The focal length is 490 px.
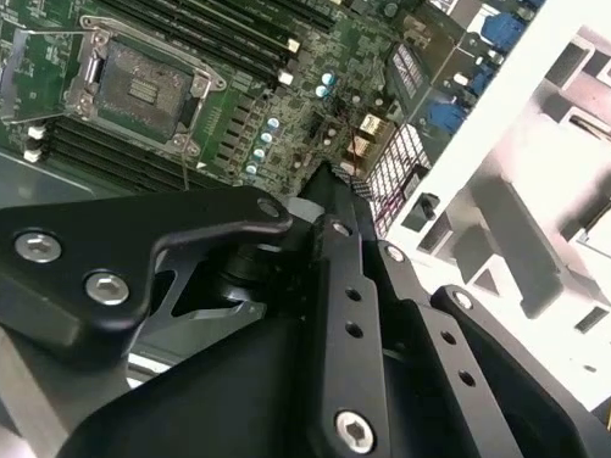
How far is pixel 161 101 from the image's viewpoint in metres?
0.339

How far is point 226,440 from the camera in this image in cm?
6.4

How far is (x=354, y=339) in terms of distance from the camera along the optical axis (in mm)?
84

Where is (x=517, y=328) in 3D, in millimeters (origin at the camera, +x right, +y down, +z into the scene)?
(208, 97, 474)

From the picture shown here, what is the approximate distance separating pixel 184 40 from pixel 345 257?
0.261 metres

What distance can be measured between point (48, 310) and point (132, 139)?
1.035ft

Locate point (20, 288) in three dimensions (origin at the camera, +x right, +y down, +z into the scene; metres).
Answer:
(-0.040, 0.008, 0.067)

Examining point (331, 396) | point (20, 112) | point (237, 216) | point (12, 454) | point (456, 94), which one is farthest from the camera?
point (12, 454)

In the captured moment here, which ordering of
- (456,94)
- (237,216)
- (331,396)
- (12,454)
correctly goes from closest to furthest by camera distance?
1. (331,396)
2. (237,216)
3. (456,94)
4. (12,454)

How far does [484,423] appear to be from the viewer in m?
0.078

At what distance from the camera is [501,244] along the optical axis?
34.3cm

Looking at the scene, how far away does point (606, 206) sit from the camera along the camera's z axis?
1.246 ft

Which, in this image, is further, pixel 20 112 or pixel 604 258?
pixel 604 258

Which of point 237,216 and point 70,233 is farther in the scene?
point 237,216

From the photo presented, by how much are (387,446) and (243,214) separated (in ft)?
0.193

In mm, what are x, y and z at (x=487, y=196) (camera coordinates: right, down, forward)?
(146, -26, 387)

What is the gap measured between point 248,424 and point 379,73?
0.297m

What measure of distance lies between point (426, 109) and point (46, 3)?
256 mm

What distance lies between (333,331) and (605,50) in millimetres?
338

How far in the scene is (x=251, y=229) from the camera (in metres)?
0.106

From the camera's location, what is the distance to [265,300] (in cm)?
11.6

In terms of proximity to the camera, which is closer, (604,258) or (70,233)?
(70,233)

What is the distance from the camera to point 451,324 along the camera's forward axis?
103 mm
